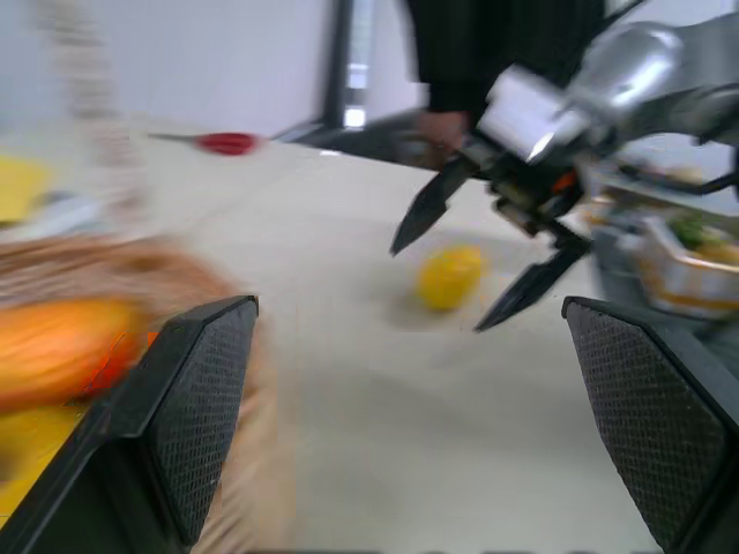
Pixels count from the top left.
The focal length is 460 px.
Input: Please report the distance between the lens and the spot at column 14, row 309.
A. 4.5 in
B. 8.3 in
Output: B
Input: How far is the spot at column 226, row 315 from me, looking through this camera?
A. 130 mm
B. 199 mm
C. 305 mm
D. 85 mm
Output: D
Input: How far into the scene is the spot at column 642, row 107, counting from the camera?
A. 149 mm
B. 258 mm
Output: B
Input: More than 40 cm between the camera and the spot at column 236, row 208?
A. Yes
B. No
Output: A
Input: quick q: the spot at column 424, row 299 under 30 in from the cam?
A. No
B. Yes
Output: B
